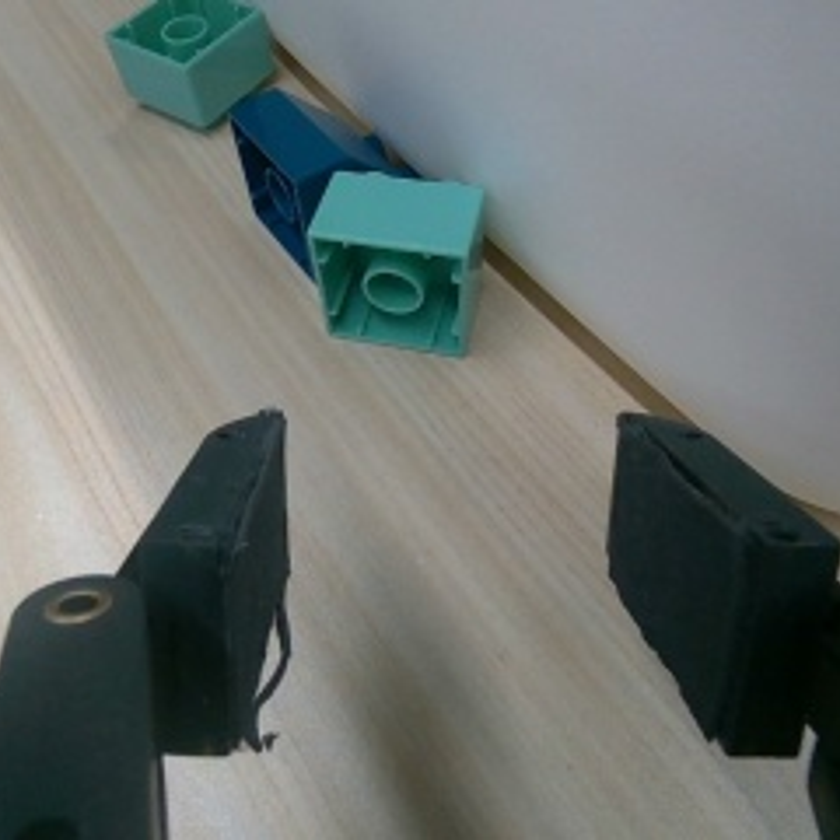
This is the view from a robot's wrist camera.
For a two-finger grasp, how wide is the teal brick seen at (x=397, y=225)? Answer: approx. 0.03 m
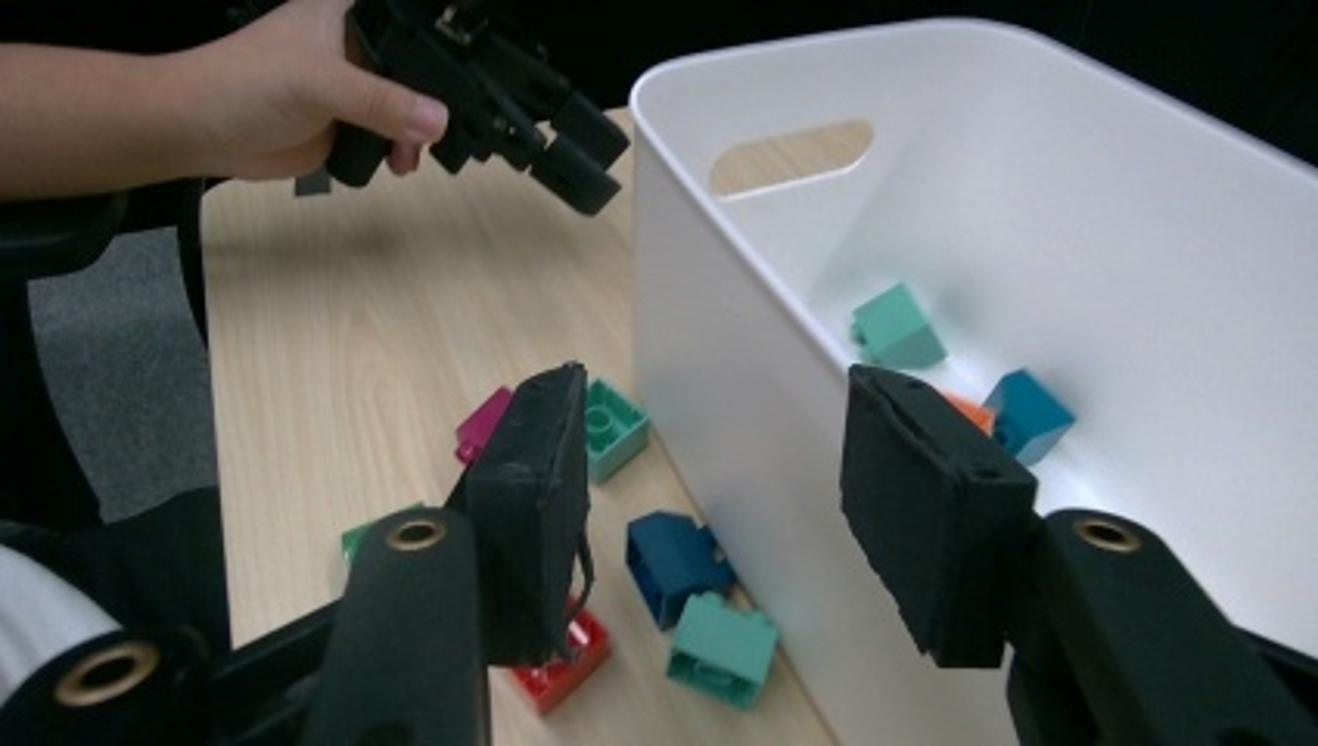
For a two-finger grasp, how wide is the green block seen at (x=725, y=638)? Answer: approx. 0.03 m
